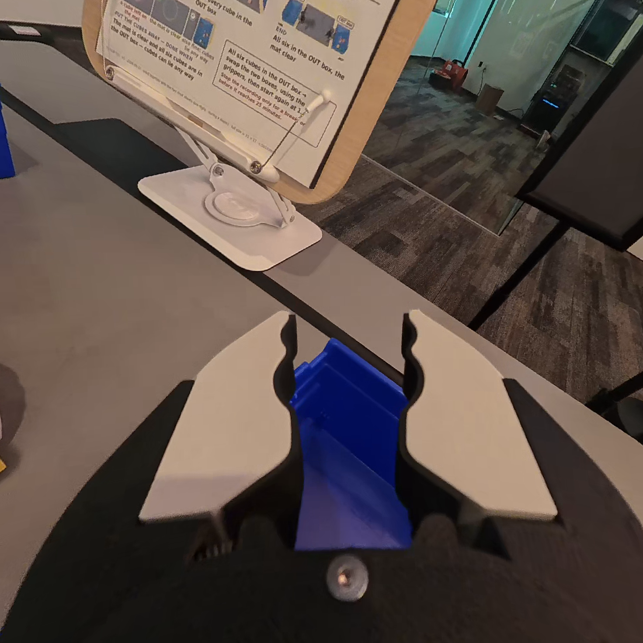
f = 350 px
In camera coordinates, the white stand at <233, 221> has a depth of 19.8 in.
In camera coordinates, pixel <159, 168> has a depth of 21.8 in.
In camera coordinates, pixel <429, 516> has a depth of 2.3 in.
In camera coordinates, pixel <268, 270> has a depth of 18.4 in.
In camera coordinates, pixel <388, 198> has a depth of 94.9 in.
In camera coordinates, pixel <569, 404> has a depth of 18.0 in.
